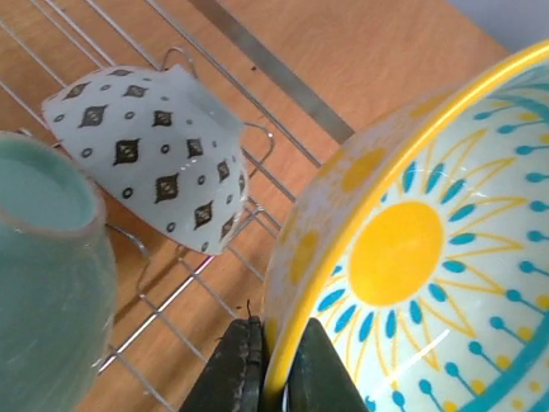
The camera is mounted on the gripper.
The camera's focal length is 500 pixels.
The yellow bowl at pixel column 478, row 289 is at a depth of 7 in.
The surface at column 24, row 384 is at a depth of 6 in.
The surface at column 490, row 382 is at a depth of 7 in.
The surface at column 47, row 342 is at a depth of 6 in.
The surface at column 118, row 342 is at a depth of 11 in.
